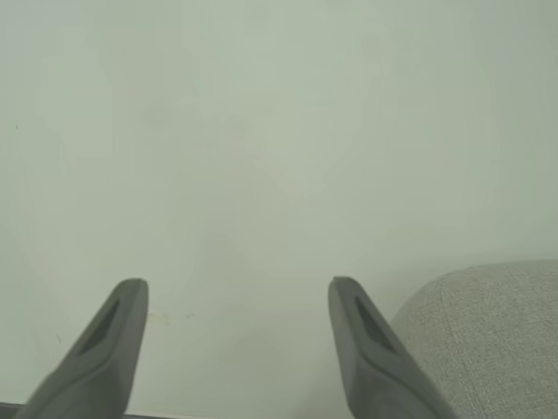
* **distance camera to the pale wall located at (255, 95) (inches):** 16.0
* **distance camera to pixel (50, 270) (inches):** 19.6
* **distance camera to pixel (487, 396) (inches):** 9.6
* **distance camera to pixel (50, 14) (inches):** 15.8
* **distance camera to pixel (298, 45) (inches):** 15.4
* **distance camera to pixel (277, 108) (inches):** 16.1
* **pixel (432, 153) range from camera (inches):** 16.1
* **distance from camera to pixel (347, 217) (inches):** 17.2
